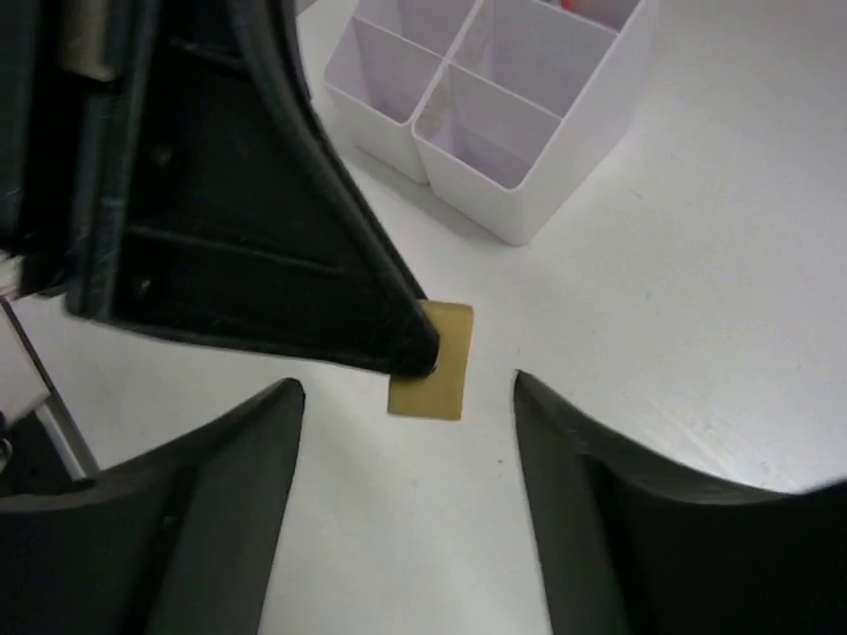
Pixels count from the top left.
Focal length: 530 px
Sideways direction for the white organiser tray at (495, 99) to reach alignment with the gripper, in image terms: left.
Vertical direction in the photo, the white organiser tray at (495, 99) to the tan eraser: down.
toward the tan eraser, the camera-relative depth direction for the white organiser tray at (495, 99): closer
